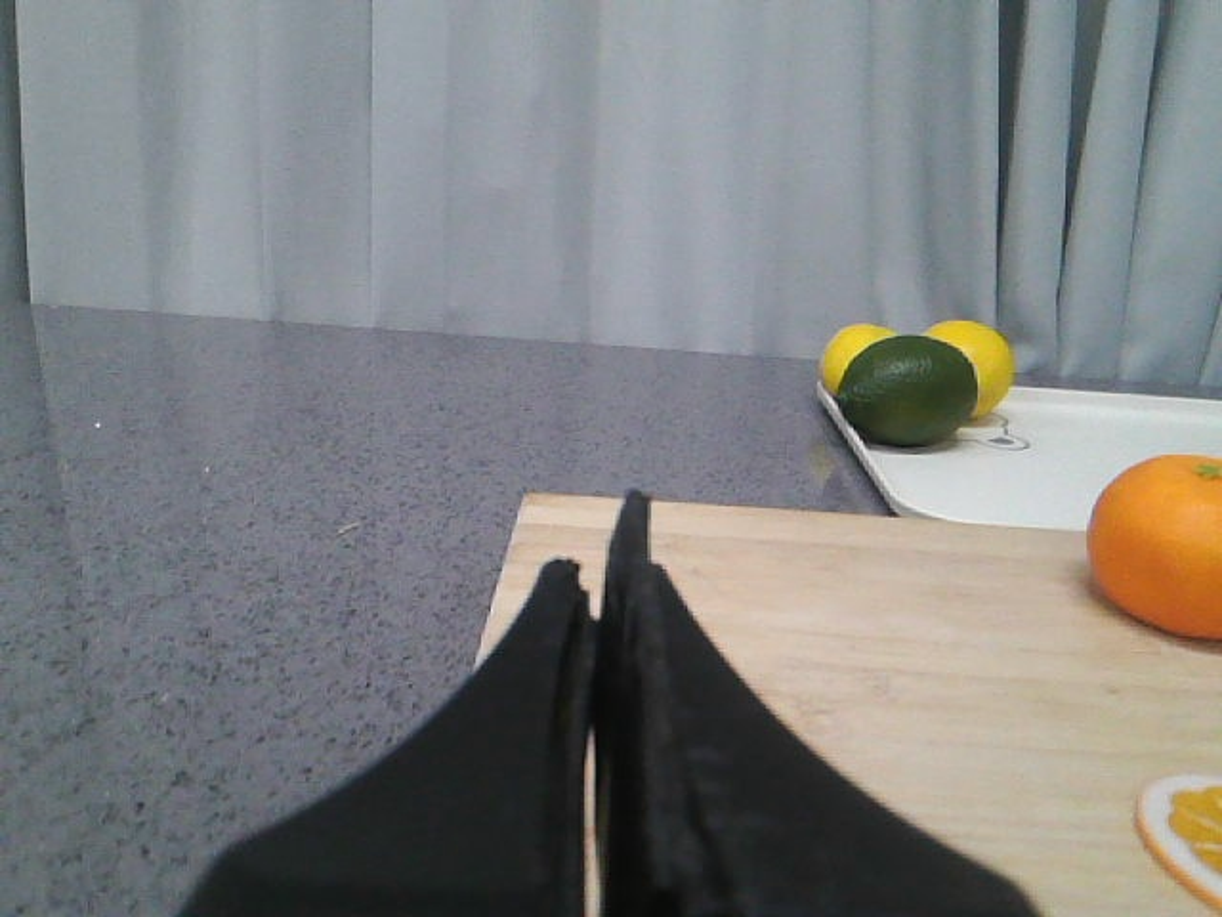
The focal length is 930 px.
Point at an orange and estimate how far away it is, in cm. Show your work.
Location: (1156, 520)
Opposite edges: (1154, 457), (1154, 623)
Span in pixels = 623 - 457 = 166 px
Physical span: about 6.2 cm
Distance = focal length * physical span / span in pixels = 930 * 6.2 / 166 = 34.7 cm
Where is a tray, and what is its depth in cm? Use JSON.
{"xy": [1033, 463], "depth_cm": 56.1}
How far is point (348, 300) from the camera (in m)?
0.787
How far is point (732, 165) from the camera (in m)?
0.747
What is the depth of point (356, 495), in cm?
45.7
